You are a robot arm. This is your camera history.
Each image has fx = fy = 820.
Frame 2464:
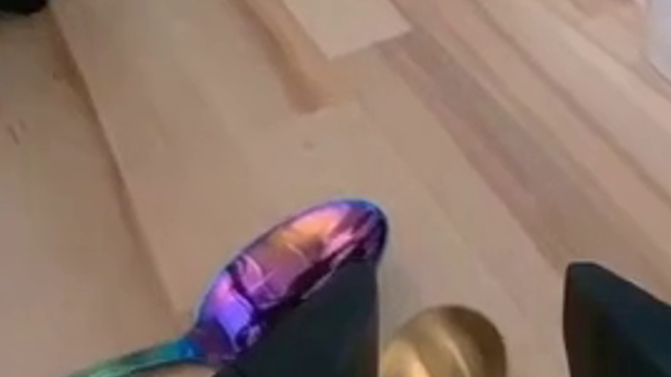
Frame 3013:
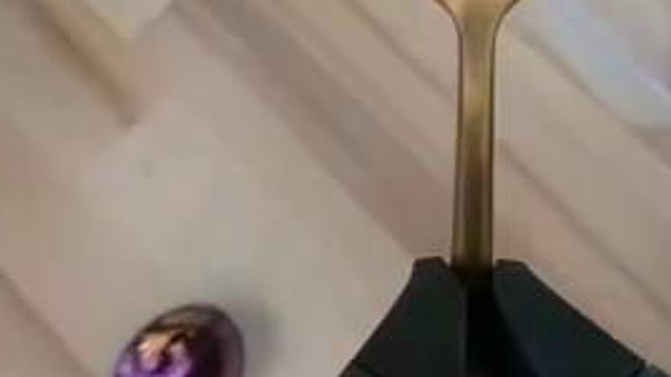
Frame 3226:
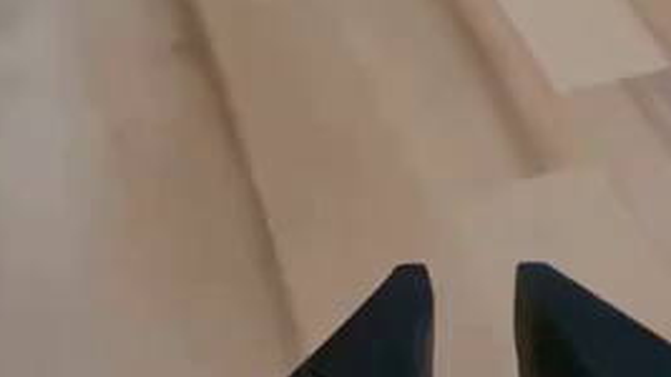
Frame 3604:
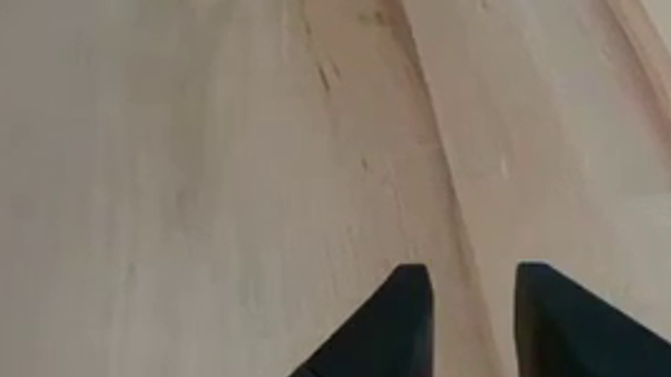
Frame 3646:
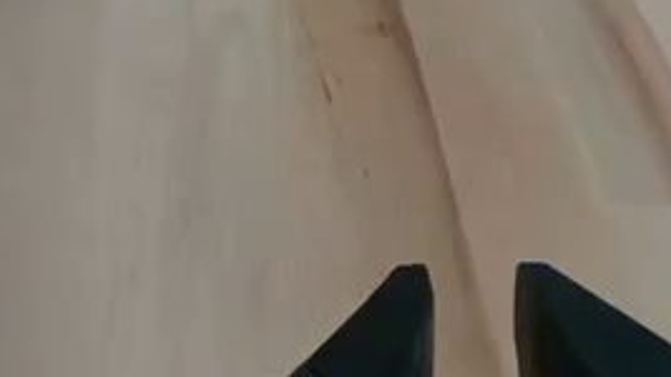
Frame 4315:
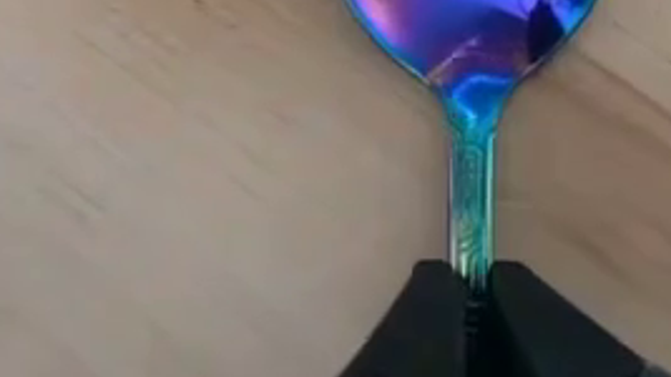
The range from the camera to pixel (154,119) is 11.7 cm.
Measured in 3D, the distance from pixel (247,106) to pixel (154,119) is 1.3 cm.
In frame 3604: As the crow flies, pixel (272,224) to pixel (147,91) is 5.5 cm.
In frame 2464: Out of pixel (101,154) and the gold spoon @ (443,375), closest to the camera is the gold spoon @ (443,375).
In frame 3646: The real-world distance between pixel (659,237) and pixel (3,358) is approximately 17.0 cm.
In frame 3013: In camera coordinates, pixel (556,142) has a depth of 28.8 cm.
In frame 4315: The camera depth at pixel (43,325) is 11.6 cm.
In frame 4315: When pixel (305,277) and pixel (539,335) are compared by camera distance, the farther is pixel (305,277).
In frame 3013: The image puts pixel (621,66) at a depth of 28.6 cm.
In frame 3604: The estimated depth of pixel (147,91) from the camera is 23.2 cm.
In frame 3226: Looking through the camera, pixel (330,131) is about 22.8 cm away.
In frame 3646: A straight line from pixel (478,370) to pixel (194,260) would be 7.3 cm long.
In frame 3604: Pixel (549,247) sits 21.7 cm from the camera.
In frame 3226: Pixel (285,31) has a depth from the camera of 25.1 cm.
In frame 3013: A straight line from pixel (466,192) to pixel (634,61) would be 21.1 cm long.
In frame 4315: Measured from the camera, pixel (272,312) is 11.0 cm away.
